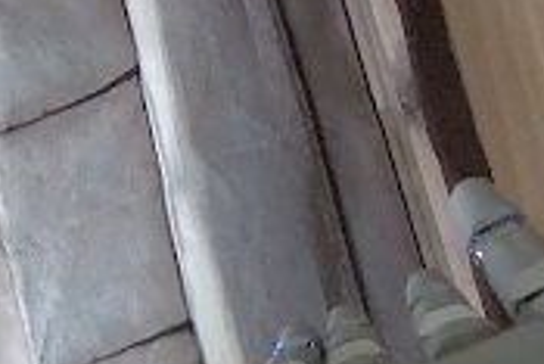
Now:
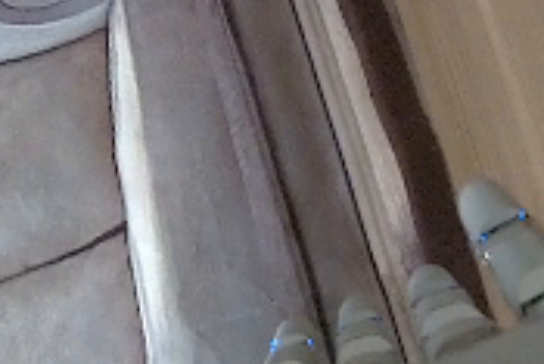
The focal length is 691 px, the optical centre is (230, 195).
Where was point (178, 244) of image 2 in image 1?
[188, 84]
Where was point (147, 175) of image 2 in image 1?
[156, 20]
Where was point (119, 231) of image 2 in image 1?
[132, 74]
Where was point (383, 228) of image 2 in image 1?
[381, 64]
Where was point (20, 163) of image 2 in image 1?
[33, 12]
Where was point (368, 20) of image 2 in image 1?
out of view
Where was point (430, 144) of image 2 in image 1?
out of view
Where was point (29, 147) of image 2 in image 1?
out of view
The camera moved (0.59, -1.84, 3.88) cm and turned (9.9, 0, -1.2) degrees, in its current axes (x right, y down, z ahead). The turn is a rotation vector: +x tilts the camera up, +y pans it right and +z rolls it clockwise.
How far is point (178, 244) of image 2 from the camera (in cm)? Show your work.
Same point in image 1: (188, 84)
Lens distortion: small, but non-square pixels can throw off triangulation
Depth ≈ 47.6 cm
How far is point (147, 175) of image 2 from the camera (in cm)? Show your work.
Same point in image 1: (156, 20)
Lens distortion: small, but non-square pixels can throw off triangulation
Depth ≈ 50.4 cm
